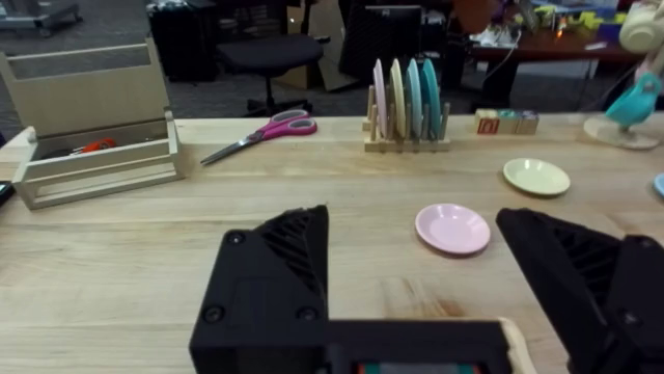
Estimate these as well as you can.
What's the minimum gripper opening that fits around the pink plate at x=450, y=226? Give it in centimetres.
7.9 centimetres
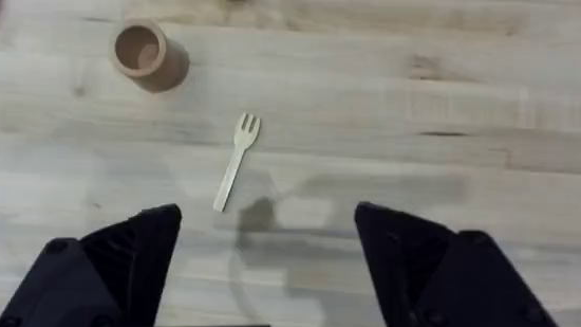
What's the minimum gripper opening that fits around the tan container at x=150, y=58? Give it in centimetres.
5.1 centimetres
